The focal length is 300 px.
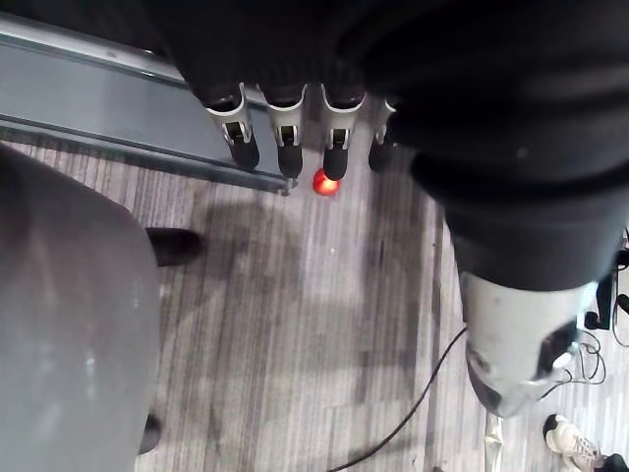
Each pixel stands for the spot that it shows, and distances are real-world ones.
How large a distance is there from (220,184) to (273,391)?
43.1 cm

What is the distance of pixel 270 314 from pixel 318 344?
0.427ft

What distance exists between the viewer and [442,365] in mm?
781

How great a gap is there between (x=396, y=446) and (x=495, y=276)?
31.84 inches

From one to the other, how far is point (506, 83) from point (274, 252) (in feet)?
1.91

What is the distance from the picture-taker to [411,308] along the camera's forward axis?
0.74 meters

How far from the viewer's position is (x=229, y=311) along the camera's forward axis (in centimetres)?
58.5

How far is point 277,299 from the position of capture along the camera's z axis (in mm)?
620

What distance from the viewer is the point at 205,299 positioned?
568 mm

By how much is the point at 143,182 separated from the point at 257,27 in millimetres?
548

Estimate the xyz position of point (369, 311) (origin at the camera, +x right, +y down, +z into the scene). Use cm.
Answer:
(10.6, 15.4, 69.9)

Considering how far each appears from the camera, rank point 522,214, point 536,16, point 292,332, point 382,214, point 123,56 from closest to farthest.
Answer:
point 536,16, point 522,214, point 123,56, point 292,332, point 382,214

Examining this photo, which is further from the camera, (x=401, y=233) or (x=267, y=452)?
(x=401, y=233)

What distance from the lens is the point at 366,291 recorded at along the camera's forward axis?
69.7 cm

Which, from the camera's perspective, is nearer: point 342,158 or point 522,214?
point 522,214

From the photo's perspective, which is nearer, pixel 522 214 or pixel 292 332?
pixel 522 214

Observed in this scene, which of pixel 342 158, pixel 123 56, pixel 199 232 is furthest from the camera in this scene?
pixel 199 232

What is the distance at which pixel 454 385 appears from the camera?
0.80 m

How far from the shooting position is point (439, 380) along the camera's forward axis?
2.549ft

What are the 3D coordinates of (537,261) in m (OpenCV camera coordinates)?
(0.054, 0.004, 0.076)

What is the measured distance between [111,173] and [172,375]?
36.9 cm

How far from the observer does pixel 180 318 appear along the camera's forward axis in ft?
1.81

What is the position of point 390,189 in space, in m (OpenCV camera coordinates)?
(0.162, -0.136, 0.725)
